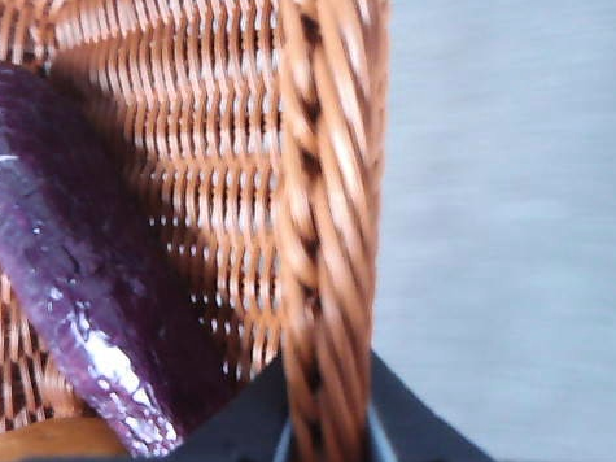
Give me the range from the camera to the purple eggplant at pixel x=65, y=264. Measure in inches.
6.5
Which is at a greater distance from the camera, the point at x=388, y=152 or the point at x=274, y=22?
point at x=388, y=152
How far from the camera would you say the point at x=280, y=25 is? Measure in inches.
6.5
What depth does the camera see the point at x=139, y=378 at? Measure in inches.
6.2
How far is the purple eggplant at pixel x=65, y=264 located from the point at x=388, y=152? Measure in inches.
7.6
